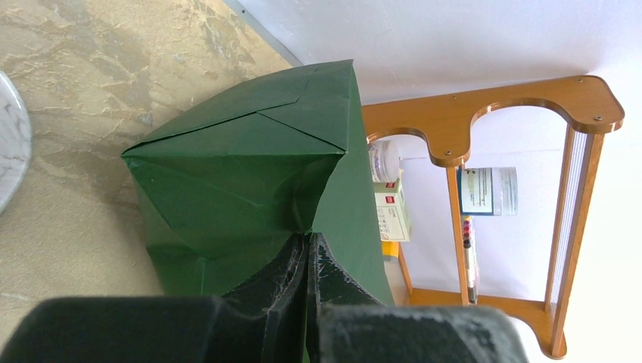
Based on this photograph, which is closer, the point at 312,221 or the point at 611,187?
the point at 312,221

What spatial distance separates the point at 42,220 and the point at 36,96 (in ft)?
0.196

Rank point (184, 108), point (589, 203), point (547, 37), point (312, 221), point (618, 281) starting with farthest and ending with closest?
point (618, 281) → point (589, 203) → point (547, 37) → point (184, 108) → point (312, 221)

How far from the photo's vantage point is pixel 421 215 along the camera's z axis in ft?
2.516

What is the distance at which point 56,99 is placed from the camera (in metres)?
0.162

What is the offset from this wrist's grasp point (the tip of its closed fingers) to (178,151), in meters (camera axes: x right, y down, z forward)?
(-0.065, -0.040, 0.011)

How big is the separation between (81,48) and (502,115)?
0.618 m

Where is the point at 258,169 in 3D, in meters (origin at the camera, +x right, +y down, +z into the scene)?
(-0.030, -0.007, 0.145)

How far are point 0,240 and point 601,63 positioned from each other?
0.512 metres

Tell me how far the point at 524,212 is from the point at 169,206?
2.389 ft

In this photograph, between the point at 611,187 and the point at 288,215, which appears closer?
the point at 288,215

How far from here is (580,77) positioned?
1.215ft

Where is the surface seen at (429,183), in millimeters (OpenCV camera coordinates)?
(244, -4, 764)

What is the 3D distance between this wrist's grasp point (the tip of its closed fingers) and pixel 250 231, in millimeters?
30

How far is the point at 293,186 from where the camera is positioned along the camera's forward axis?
14.7 cm

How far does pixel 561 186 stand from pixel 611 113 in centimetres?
16.4

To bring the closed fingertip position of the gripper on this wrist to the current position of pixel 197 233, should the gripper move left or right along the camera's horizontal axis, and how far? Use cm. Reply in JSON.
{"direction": "left", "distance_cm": 5.9}

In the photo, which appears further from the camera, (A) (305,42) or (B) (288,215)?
(A) (305,42)

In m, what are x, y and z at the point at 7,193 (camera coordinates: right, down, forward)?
(-0.129, 0.004, 0.131)

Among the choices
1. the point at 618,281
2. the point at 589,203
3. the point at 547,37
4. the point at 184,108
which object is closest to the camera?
the point at 184,108

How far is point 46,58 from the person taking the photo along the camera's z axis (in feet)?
0.521

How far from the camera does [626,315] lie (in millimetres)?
590

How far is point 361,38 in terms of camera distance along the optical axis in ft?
1.165

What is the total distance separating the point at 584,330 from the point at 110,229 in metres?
0.789

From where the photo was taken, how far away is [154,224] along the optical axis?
0.179 m

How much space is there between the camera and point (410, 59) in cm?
38.4

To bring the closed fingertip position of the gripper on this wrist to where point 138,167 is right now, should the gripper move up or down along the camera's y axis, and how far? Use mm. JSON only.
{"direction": "up", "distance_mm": 33}
